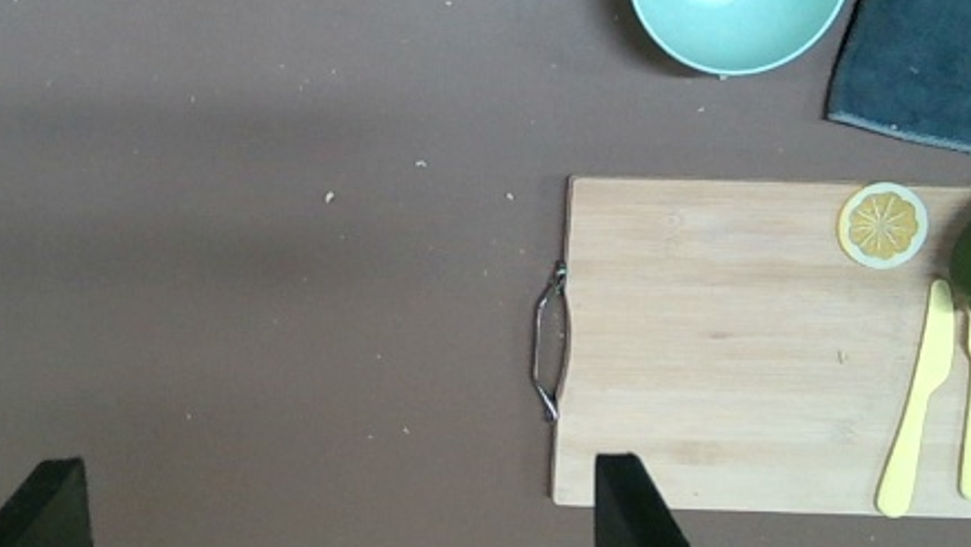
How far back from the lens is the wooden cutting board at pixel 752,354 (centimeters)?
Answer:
58.8 centimeters
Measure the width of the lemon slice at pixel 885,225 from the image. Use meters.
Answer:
0.060 meters
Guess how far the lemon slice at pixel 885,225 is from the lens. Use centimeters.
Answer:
56.8 centimeters
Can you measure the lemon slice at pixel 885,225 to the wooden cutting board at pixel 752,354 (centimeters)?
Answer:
12.3 centimeters
